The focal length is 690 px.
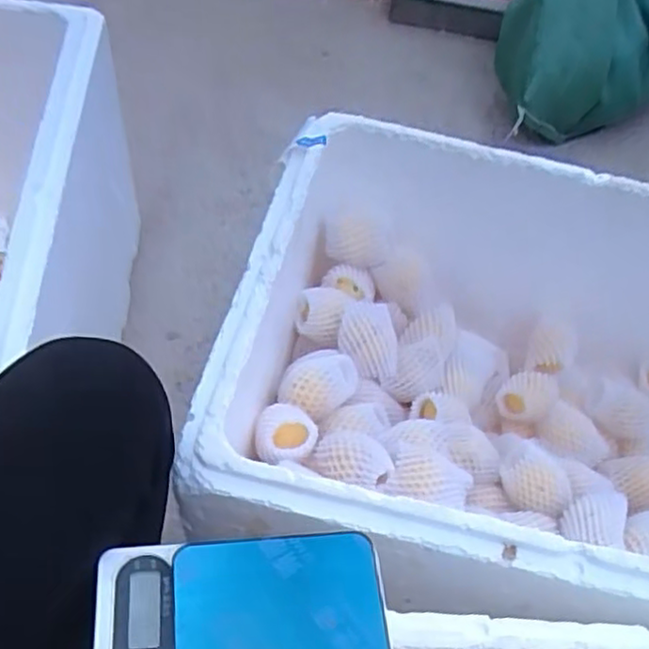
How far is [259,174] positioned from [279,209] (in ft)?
1.923

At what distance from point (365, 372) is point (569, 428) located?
9.68 inches

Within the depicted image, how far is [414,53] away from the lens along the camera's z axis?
4.643ft

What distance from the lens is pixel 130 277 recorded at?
1019 mm

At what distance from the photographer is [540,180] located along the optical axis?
0.722 metres

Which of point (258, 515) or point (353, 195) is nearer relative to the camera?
point (258, 515)

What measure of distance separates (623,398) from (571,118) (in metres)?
0.584

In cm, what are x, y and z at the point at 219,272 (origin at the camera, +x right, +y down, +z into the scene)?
(-15.7, -6.7, 108.1)

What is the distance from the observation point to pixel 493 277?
83.4 centimetres

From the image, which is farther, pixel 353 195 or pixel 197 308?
pixel 197 308

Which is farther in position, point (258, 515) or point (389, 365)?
point (389, 365)

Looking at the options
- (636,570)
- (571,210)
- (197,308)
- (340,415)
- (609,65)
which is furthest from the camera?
(609,65)

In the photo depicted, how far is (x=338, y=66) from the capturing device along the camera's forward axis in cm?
138.4

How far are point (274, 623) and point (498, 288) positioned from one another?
0.569 meters

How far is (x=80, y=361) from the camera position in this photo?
1.454 feet

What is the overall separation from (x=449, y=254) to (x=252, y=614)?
0.549m

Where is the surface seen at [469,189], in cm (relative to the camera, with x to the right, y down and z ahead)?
(14.9, -12.8, 75.0)

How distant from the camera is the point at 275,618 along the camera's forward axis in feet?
1.216

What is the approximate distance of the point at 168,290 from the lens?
1.041 m

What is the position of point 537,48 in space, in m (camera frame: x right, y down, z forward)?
(0.330, -0.405, 1.180)

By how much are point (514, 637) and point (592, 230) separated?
1.557ft

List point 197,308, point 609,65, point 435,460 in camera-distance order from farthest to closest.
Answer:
1. point 609,65
2. point 197,308
3. point 435,460

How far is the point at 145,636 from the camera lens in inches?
14.73
